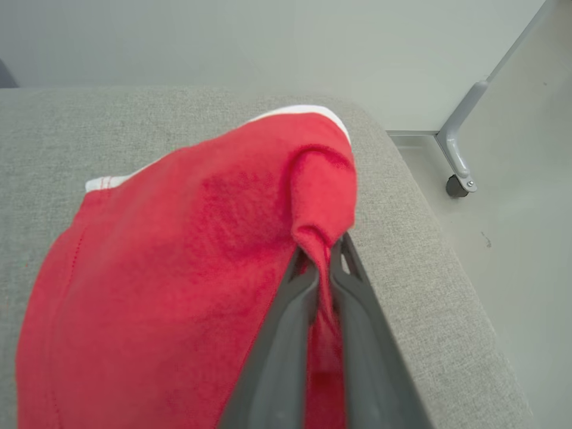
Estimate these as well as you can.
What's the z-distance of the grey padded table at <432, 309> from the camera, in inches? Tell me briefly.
The distance between the lens and the grey padded table at <432, 309> is 8.1 in.

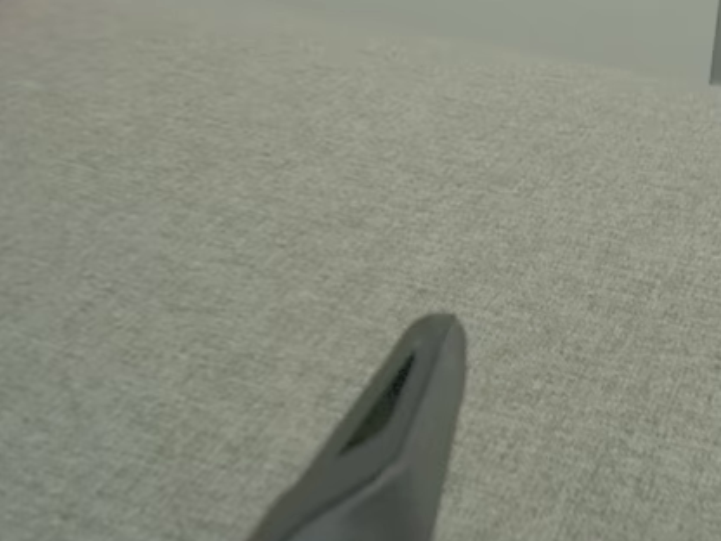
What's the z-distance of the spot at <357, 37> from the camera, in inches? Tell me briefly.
The distance between the lens and the spot at <357, 37> is 14.0 in.

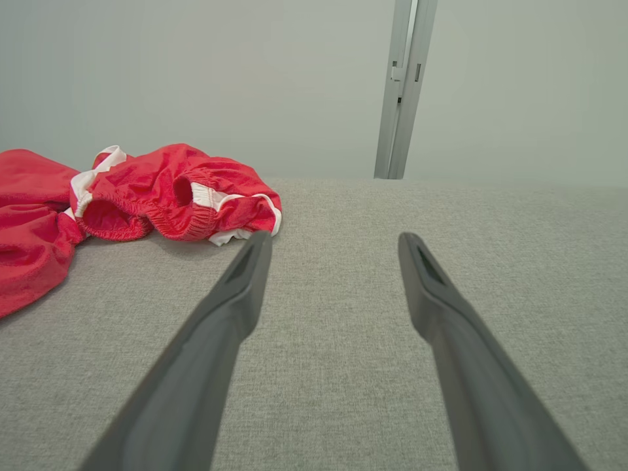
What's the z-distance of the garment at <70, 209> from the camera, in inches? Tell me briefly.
The distance between the lens and the garment at <70, 209> is 12.8 in.

